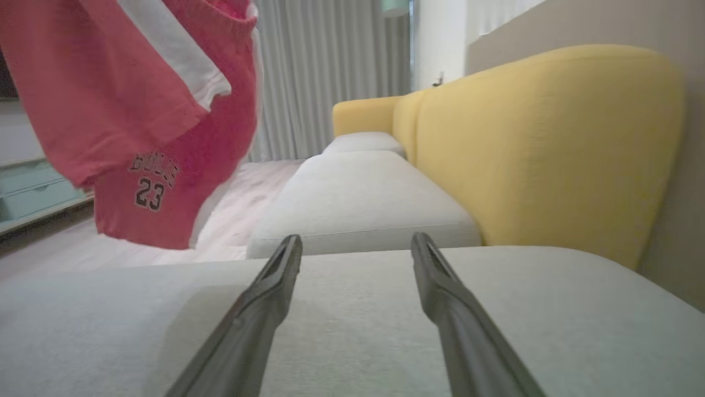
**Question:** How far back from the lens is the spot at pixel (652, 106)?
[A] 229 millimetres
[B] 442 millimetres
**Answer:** [B] 442 millimetres

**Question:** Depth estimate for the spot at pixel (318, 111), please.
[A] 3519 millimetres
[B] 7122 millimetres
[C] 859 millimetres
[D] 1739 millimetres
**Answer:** [A] 3519 millimetres

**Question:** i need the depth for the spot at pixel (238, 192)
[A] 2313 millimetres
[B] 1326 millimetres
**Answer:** [A] 2313 millimetres

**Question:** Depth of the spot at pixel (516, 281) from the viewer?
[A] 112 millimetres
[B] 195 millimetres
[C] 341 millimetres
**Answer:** [C] 341 millimetres

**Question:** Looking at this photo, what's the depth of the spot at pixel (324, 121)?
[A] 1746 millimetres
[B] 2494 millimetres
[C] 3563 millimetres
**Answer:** [C] 3563 millimetres

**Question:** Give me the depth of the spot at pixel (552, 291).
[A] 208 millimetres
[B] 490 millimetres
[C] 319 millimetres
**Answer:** [C] 319 millimetres

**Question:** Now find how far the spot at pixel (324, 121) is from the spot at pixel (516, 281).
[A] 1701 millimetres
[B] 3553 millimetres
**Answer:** [B] 3553 millimetres

